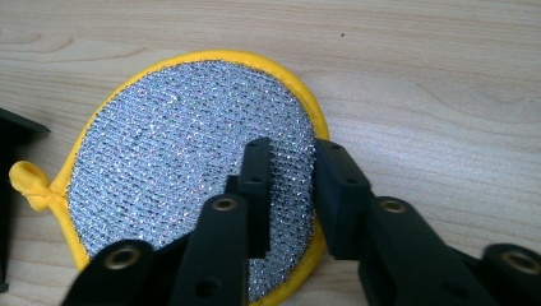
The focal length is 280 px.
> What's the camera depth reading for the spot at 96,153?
It's roughly 0.106 m from the lens.
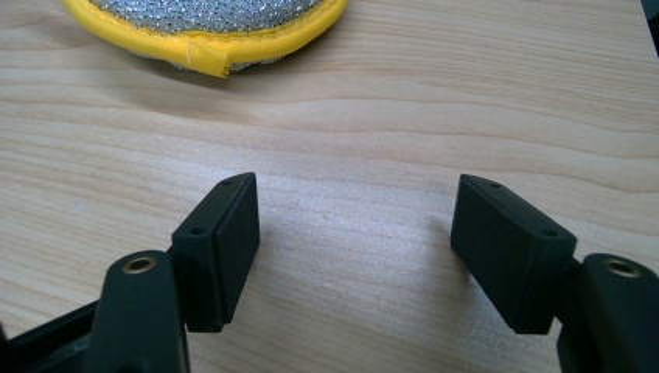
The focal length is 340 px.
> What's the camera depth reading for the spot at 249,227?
It's roughly 0.084 m from the lens.
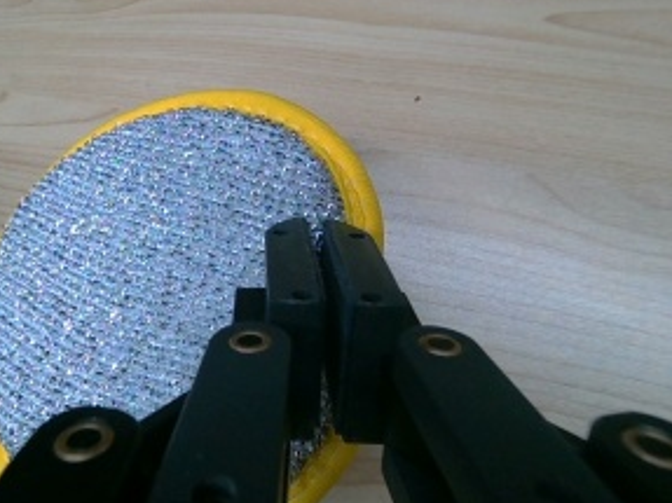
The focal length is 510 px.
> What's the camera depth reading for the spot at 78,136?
It's roughly 0.199 m from the lens.
